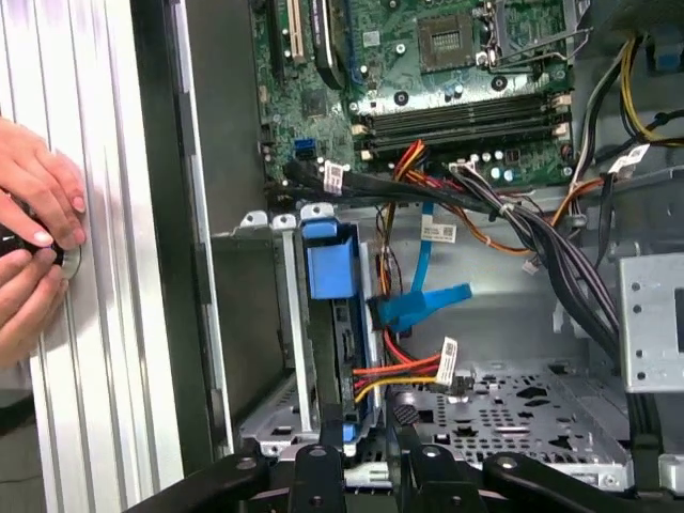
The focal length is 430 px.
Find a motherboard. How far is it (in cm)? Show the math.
Position in the image: (435, 72)
Edges: (259, 93), (569, 93)
Apparent span = 569 − 259 = 310 px
True span ≈ 24.0 cm
Distance = focal length × true span ÷ apparent span = 430 × 24.0 ÷ 310 = 33.3 cm
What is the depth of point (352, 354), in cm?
22.2
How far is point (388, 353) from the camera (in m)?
0.28
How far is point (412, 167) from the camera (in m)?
0.29
